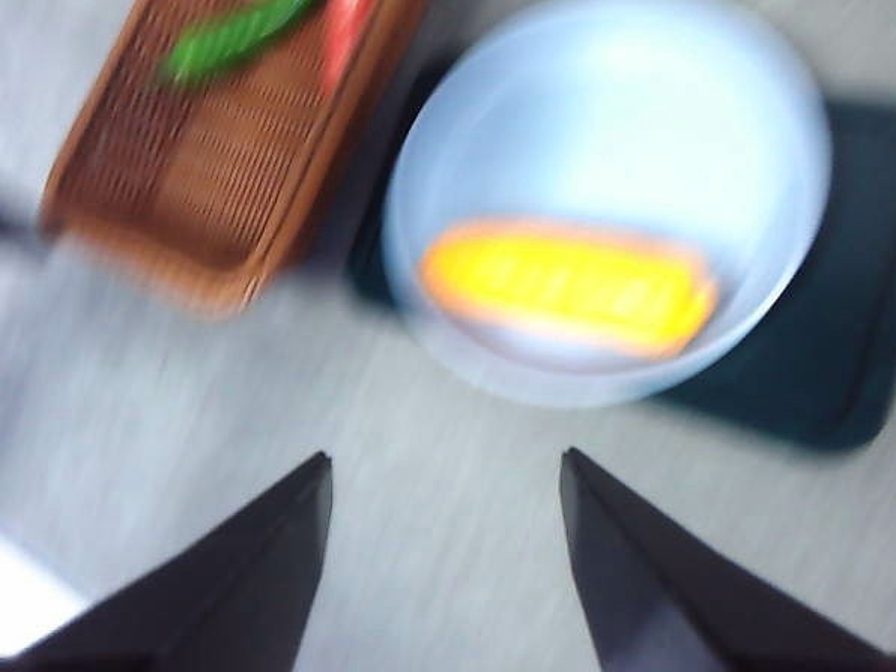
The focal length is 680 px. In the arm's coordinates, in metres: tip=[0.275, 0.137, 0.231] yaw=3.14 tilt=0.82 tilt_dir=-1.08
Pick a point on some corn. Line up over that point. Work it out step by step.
Corn: pixel (569, 289)
Spot straight below the gripper: (653, 514)
Offset right in the image ≈ -0.018 m
Offset up in the image ≈ 0.091 m
Image right, in the arm's axes = (cos(yaw), sin(yaw)) = (cos(3.14), sin(3.14)) = (-1.000, 0.002)
Image up, in the arm's axes = (-sin(yaw), cos(yaw)) = (-0.002, -1.000)
Move = offset right × image right + offset up × image up = -0.018 × (-1.000, 0.002) + 0.091 × (-0.002, -1.000) = (0.018, -0.091) m
New position = tip + move = (0.275, 0.137) + (0.018, -0.091) = (0.293, 0.046) m
Length of the move = √(0.018² + (-0.091)²) = 0.093 m
Lined up already (within 0.02 m)? 0.093 ≥ 0.02, so no
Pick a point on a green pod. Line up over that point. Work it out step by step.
Green pod: pixel (239, 33)
Spot straight below the gripper: (653, 514)
Offset right in the image ≈ -0.221 m
Offset up in the image ≈ 0.293 m
Image right, in the arm's axes = (cos(yaw), sin(yaw)) = (cos(3.14), sin(3.14)) = (-1.000, 0.002)
Image up, in the arm's axes = (-sin(yaw), cos(yaw)) = (-0.002, -1.000)
Move = offset right × image right + offset up × image up = -0.221 × (-1.000, 0.002) + 0.293 × (-0.002, -1.000) = (0.220, -0.293) m
New position = tip + move = (0.275, 0.137) + (0.220, -0.293) = (0.495, -0.156) m
Length of the move = √(0.220² + (-0.293)²) = 0.366 m
Lined up already (within 0.02 m)? 0.366 ≥ 0.02, so no
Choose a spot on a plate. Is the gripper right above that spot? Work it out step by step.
Plate: pixel (629, 86)
Spot straight below the gripper: (653, 514)
Offset right in the image ≈ 0.010 m, after correcting for the viewing angle (in raw pixels, the point is left of the landing spot)
Offset up in the image ≈ 0.206 m
Image right, in the arm's axes = (cos(yaw), sin(yaw)) = (cos(3.14), sin(3.14)) = (-1.000, 0.002)
Image up, in the arm's axes = (-sin(yaw), cos(yaw)) = (-0.002, -1.000)
Move = offset right × image right + offset up × image up = 0.010 × (-1.000, 0.002) + 0.206 × (-0.002, -1.000) = (-0.010, -0.206) m
New position = tip + move = (0.275, 0.137) + (-0.010, -0.206) = (0.265, -0.069) m
Length of the move = √((-0.010)² + (-0.206)²) = 0.206 m
Lined up (within 0.02 m)? 0.206 ≥ 0.02, so no
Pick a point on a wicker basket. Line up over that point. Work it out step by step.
Wicker basket: pixel (178, 146)
Spot straight below the gripper: (653, 514)
Offset right in the image ≈ -0.282 m
Offset up in the image ≈ 0.237 m
Image right, in the arm's axes = (cos(yaw), sin(yaw)) = (cos(3.14), sin(3.14)) = (-1.000, 0.002)
Image up, in the arm's axes = (-sin(yaw), cos(yaw)) = (-0.002, -1.000)
Move = offset right × image right + offset up × image up = -0.282 × (-1.000, 0.002) + 0.237 × (-0.002, -1.000) = (0.282, -0.238) m
New position = tip + move = (0.275, 0.137) + (0.282, -0.238) = (0.557, -0.101) m
Length of the move = √(0.282² + (-0.238)²) = 0.369 m
Lined up already (within 0.02 m)? 0.369 ≥ 0.02, so no
